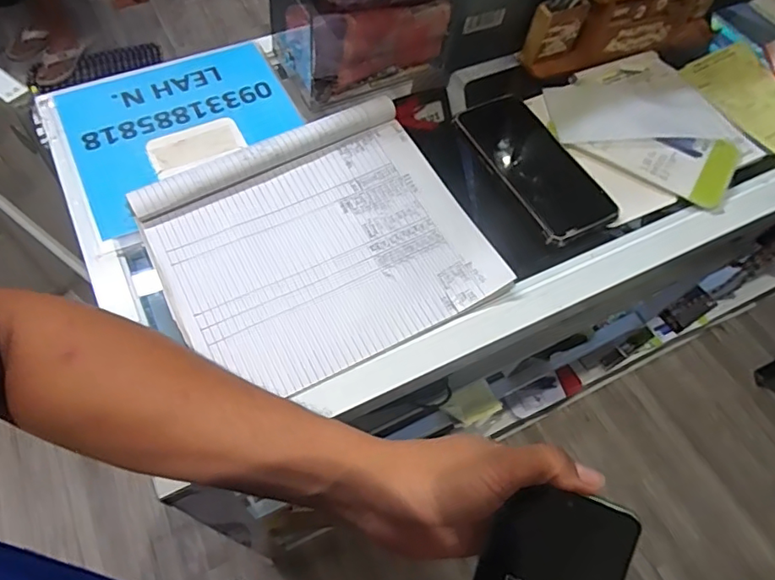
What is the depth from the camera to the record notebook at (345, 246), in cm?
43.5
